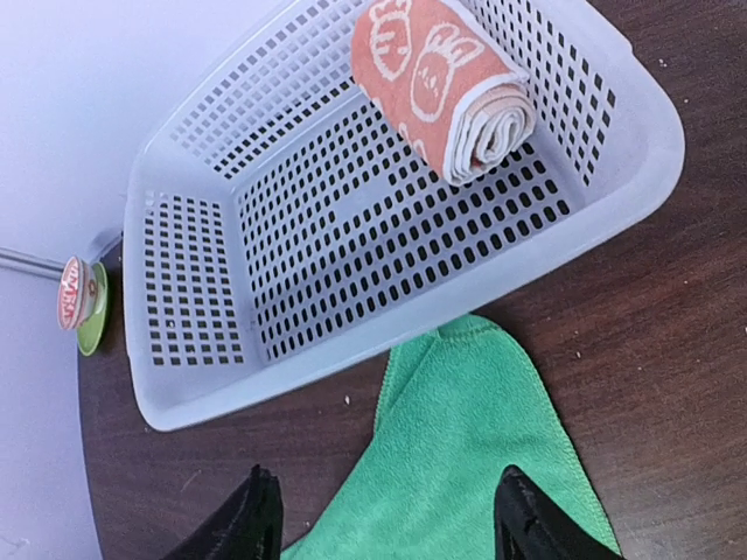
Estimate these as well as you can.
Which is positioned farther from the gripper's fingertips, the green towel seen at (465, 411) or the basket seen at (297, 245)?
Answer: The basket
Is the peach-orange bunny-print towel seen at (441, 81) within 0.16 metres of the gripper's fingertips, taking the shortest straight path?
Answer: No
